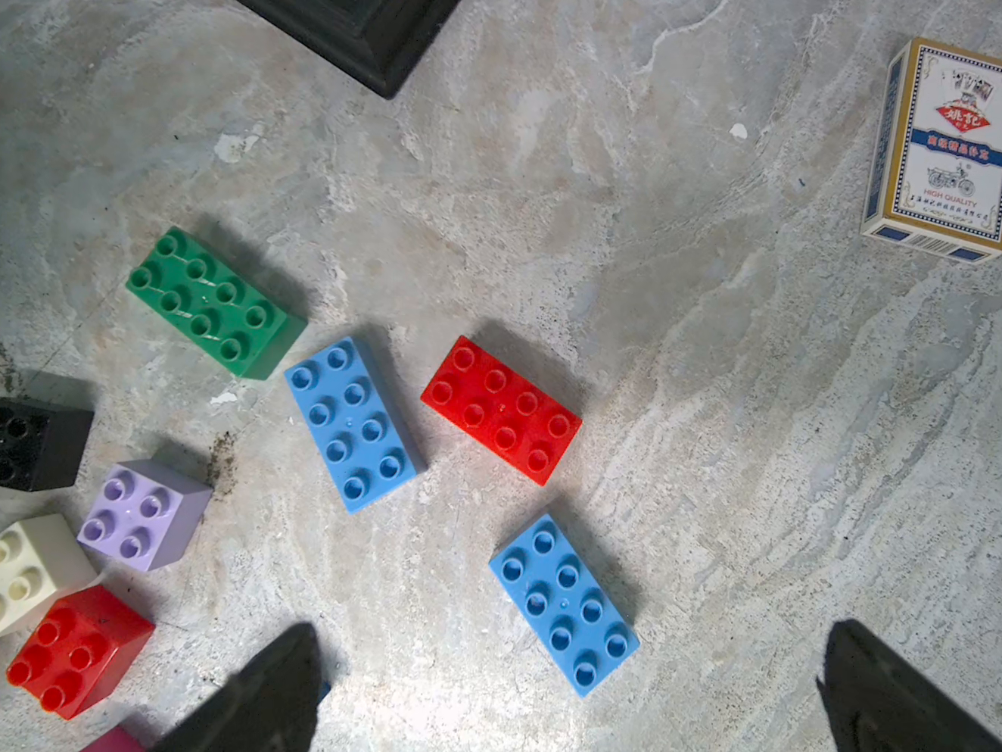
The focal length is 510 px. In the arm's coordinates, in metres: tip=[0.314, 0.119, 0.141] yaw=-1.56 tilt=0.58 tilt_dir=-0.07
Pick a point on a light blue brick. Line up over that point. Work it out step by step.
Light blue brick: pixel (584, 633)
Where the gripper would land: (554, 524)
Offset right in the picture ≈ 0.013 m
Offset up in the picture ≈ -0.040 m
Picture right, in the arm's axes = (cos(yaw), sin(yaw)) = (cos(-1.56), sin(-1.56)) = (0.011, -1.000)
Picture up, in the arm's axes = (-sin(yaw), cos(yaw)) = (1.000, 0.011)
Move = offset right · picture right + offset up · picture up = 0.013 · (0.011, -1.000) + (-0.040) · (1.000, 0.011) = (-0.040, -0.013) m
New position = tip + move = (0.314, 0.119) + (-0.040, -0.013) = (0.274, 0.106) m
Distance to move = √((-0.040)² + (-0.013)²) = 0.042 m
Lined up before the move (within 0.02 m)? 0.042 ≥ 0.02, so no
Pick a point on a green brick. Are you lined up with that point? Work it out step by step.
Green brick: pixel (216, 308)
Where the gripper would land: (554, 524)
Offset right in the picture ≈ -0.144 m
Offset up in the picture ≈ 0.083 m
Picture right, in the arm's axes = (cos(yaw), sin(yaw)) = (cos(-1.56), sin(-1.56)) = (0.011, -1.000)
Picture up, in the arm's axes = (-sin(yaw), cos(yaw)) = (1.000, 0.011)
Move = offset right · picture right + offset up · picture up = -0.144 · (0.011, -1.000) + 0.083 · (1.000, 0.011) = (0.081, 0.145) m
New position = tip + move = (0.314, 0.119) + (0.081, 0.145) = (0.395, 0.264) m
Distance to move = √(0.081² + 0.145²) = 0.166 m
Lined up (within 0.02 m)? 0.166 ≥ 0.02, so no
